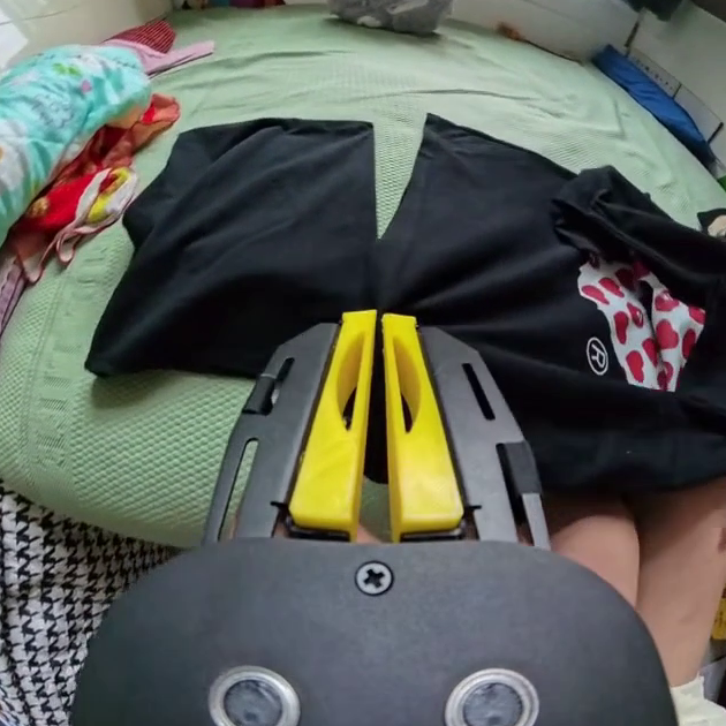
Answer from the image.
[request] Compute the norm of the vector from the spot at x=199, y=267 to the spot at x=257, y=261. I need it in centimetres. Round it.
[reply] 6 cm
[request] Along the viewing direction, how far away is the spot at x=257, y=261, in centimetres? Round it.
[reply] 28 cm
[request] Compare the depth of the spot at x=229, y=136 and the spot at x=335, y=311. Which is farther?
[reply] the spot at x=229, y=136
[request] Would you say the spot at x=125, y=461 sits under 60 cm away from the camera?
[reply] yes
